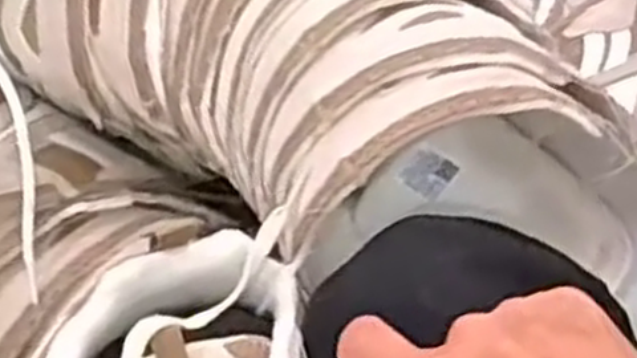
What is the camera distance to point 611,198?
493mm

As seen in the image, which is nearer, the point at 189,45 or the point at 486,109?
the point at 486,109

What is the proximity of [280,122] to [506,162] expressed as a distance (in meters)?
0.114

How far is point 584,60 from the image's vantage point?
2.021ft

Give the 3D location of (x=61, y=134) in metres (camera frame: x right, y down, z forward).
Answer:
(-0.131, -0.023, 0.533)

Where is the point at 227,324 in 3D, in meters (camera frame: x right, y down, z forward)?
(-0.035, 0.056, 0.404)

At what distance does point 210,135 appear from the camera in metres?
0.507

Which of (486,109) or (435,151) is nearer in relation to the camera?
(486,109)

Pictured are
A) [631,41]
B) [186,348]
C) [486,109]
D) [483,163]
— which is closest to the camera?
[186,348]

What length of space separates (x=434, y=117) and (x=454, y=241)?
0.053 metres

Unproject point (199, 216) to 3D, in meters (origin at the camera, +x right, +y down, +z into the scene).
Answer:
(-0.064, 0.020, 0.560)

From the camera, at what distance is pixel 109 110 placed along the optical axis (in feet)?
1.728

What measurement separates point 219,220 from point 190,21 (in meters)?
0.114

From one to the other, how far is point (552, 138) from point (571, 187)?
2.7 cm

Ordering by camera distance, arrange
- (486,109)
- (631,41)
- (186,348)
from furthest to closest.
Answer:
(631,41) > (486,109) > (186,348)

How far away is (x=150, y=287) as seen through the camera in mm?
405

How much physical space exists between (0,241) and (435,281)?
0.246m

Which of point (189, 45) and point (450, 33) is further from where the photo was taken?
point (189, 45)

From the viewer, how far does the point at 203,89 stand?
504mm

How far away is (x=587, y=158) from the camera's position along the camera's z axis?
0.487 meters

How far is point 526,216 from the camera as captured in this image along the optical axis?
1.637 feet

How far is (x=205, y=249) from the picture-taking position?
0.412m

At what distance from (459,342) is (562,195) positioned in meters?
0.210
